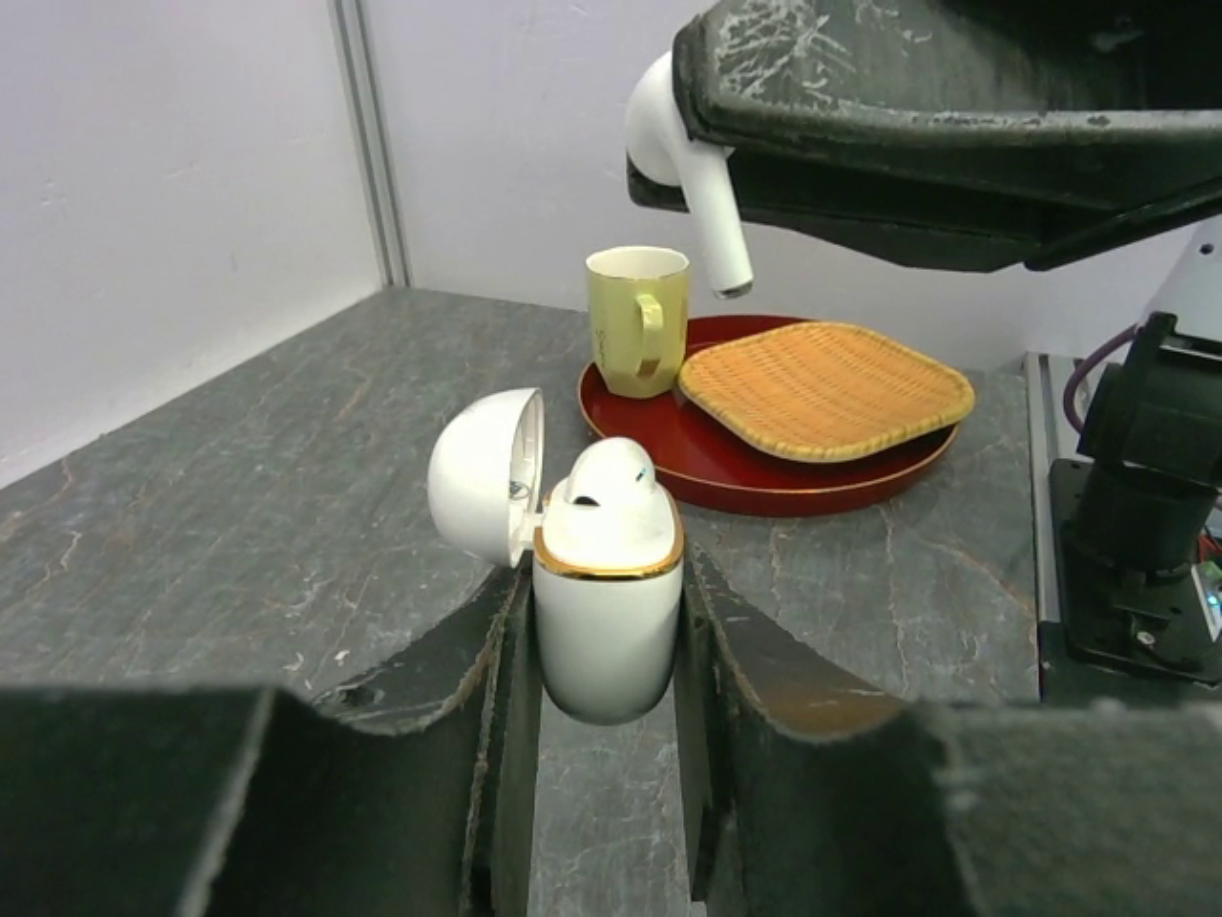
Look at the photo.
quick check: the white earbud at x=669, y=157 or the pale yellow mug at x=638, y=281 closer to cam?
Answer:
white earbud
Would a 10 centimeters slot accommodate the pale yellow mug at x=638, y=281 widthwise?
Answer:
yep
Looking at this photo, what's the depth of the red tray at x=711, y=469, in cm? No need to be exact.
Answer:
55
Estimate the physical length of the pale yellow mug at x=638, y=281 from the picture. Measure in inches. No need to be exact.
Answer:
5
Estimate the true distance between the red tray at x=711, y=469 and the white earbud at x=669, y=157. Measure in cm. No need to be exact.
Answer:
46
